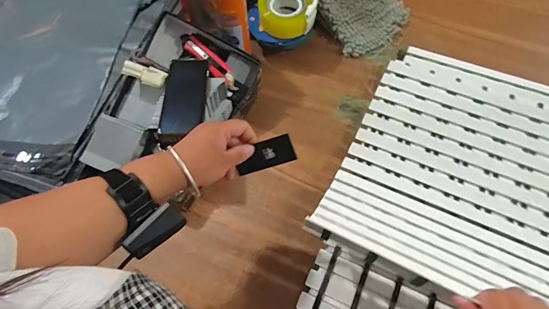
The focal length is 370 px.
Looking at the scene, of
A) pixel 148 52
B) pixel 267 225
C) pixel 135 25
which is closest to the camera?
pixel 267 225

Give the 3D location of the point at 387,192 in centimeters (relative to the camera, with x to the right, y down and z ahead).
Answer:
(20.5, 6.9, 67.2)

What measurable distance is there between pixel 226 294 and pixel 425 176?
419 mm

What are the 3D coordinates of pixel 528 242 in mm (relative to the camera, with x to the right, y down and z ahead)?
(429, 149, 631)

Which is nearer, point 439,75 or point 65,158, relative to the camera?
point 65,158

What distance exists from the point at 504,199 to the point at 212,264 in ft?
1.756

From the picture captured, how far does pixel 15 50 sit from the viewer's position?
0.899 meters

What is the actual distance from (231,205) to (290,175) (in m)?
0.129

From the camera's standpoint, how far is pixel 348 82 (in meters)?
0.836

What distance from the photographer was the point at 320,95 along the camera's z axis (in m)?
0.824

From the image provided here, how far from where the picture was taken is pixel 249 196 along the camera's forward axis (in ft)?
2.305

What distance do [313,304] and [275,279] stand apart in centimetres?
7.7

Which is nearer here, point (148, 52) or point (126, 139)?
point (126, 139)

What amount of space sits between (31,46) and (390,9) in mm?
892

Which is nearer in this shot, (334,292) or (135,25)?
(334,292)

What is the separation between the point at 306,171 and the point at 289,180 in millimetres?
39

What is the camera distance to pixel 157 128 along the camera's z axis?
0.627m

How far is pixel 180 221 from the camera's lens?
1.399ft

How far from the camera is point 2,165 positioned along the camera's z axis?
716 mm

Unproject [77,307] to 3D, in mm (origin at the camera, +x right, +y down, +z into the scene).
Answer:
(-111, 86, 203)

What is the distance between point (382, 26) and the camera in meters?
0.881

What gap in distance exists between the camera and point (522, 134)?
2.424 ft

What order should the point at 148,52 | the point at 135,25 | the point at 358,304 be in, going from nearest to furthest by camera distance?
the point at 358,304, the point at 148,52, the point at 135,25
